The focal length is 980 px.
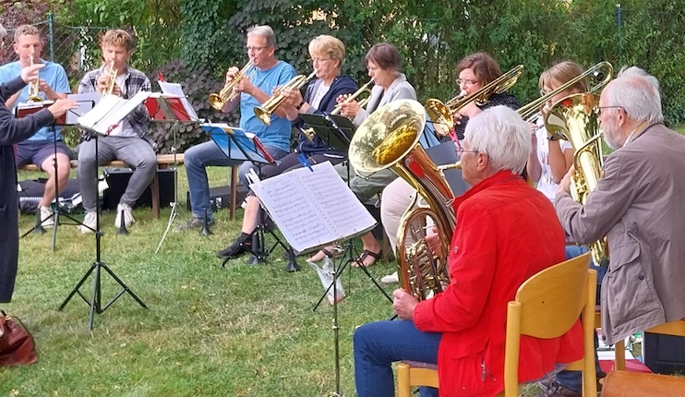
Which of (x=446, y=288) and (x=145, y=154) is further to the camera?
(x=145, y=154)

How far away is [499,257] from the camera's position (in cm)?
317

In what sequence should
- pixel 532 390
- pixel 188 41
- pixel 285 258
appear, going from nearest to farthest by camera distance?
pixel 532 390
pixel 285 258
pixel 188 41

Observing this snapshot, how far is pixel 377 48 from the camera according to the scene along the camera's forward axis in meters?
6.58

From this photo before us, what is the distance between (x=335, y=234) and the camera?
150 inches

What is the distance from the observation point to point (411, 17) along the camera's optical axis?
12.3 meters

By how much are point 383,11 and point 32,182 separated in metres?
5.22

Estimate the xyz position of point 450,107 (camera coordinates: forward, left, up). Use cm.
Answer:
(569, -61, 52)

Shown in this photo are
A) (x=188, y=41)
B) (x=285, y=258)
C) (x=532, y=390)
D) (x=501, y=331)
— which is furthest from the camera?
(x=188, y=41)

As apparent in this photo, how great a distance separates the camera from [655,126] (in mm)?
3895

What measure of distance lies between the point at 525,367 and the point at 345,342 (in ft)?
6.70

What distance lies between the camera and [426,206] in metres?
3.59

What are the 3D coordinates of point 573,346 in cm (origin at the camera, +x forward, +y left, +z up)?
(339, -79, -50)

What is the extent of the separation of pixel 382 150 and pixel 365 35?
884 centimetres

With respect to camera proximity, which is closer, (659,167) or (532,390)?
(659,167)

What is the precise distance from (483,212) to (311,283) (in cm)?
332

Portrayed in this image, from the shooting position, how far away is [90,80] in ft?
27.2

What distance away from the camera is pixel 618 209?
12.5 feet

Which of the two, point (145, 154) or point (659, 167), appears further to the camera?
point (145, 154)

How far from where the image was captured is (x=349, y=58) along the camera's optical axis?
1192cm

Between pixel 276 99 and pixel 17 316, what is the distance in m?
2.42

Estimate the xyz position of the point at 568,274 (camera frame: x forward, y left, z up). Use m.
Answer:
(3.11, -0.70, -0.24)

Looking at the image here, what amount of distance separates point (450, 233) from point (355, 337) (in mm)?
532
